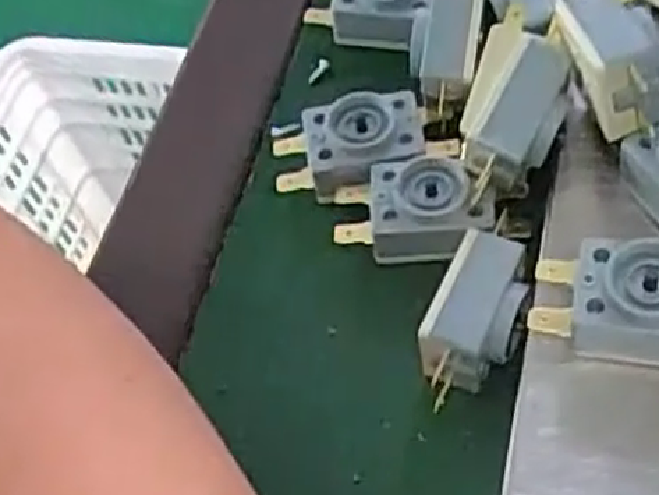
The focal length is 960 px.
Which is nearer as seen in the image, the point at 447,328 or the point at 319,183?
the point at 447,328

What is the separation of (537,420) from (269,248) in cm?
10.9

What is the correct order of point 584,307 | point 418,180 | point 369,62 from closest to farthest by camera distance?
point 584,307 < point 418,180 < point 369,62

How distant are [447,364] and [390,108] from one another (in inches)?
3.54

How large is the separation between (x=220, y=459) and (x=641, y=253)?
0.11m

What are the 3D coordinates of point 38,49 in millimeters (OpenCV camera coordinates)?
(-311, -214, 1090)

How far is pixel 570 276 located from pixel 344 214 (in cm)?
8.2

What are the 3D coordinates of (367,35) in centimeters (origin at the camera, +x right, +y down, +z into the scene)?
(1.3, -7.5, 34.4)

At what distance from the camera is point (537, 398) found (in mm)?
241

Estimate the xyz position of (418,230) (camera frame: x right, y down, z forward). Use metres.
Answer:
(0.026, -0.005, 0.283)

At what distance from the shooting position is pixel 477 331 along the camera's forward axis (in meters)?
0.25

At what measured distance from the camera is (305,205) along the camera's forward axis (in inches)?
12.19

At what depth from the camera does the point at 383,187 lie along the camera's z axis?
29.3 centimetres

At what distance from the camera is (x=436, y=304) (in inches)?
10.05

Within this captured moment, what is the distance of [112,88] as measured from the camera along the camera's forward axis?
1.11 m

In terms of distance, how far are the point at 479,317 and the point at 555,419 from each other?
0.110ft

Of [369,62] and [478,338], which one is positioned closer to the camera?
[478,338]

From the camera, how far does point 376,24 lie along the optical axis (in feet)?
1.11

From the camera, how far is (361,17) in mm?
343

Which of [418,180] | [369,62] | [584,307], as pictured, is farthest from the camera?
[369,62]

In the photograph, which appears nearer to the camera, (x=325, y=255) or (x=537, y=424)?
(x=537, y=424)

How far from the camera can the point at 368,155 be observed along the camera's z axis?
0.30 meters

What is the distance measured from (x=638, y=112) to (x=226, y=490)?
0.14 meters
